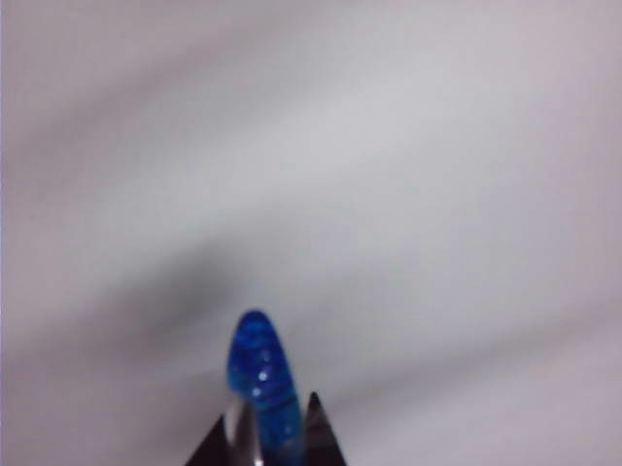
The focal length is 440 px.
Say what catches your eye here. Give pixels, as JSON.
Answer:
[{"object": "cap", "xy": [262, 375]}]

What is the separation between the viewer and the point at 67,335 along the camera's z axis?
0.101 meters

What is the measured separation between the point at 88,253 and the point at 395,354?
0.077 m

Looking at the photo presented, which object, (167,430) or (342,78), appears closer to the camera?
(342,78)

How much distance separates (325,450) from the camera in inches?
3.05

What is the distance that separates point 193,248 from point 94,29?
46 millimetres

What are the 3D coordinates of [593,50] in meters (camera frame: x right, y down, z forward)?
(0.058, -0.039, 0.094)

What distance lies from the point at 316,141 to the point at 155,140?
33 millimetres

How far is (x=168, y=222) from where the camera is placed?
9.5 centimetres

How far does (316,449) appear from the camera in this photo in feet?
0.256

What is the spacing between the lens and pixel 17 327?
9.9cm

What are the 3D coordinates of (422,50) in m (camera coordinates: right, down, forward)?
(0.021, -0.037, 0.090)

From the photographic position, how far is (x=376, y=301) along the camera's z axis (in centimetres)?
10.9

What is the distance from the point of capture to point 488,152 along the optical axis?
99 mm

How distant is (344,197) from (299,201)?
0.010 meters

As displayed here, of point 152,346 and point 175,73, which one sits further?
point 152,346

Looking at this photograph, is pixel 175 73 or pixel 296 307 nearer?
pixel 175 73

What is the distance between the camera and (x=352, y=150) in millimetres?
95
